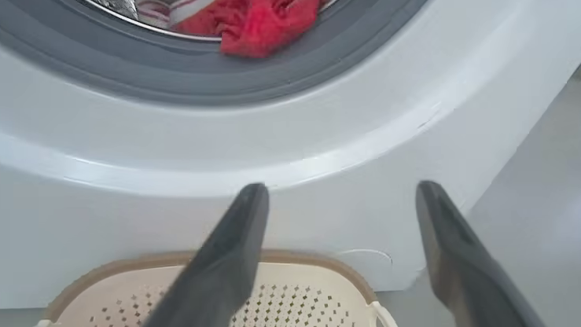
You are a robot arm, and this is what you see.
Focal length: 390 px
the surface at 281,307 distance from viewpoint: 446 mm
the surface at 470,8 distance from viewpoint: 253 mm
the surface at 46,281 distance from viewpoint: 400 mm
